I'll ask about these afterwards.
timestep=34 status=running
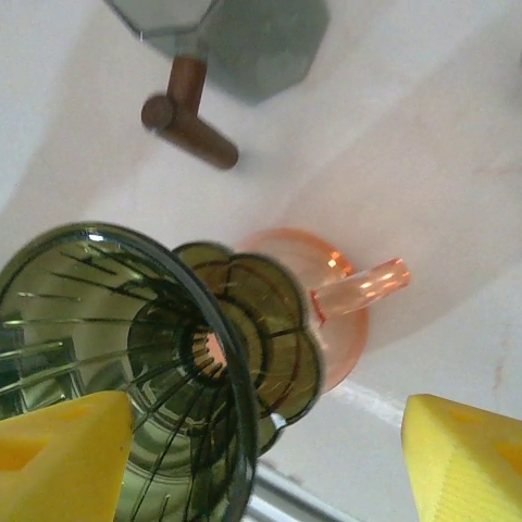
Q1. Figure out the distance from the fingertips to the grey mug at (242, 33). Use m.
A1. About 0.176m.

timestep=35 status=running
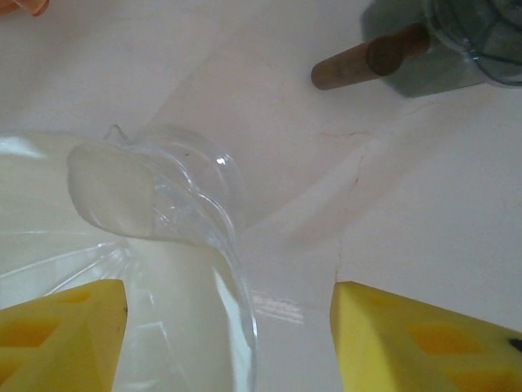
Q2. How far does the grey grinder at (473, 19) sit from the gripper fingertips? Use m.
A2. About 0.167m.

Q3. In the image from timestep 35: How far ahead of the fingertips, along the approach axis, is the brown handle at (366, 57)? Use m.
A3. About 0.111m.

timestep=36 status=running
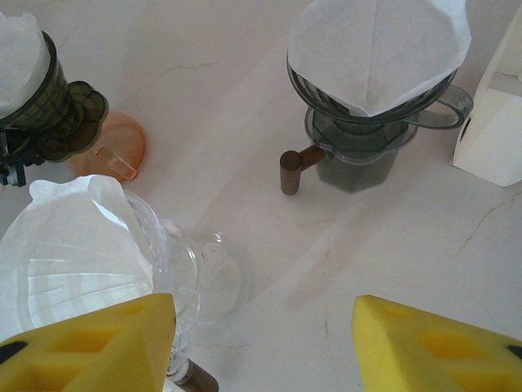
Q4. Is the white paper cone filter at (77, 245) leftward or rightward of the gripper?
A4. Left.

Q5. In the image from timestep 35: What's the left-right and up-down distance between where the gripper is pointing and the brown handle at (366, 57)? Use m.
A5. 0.065m right, 0.041m up.

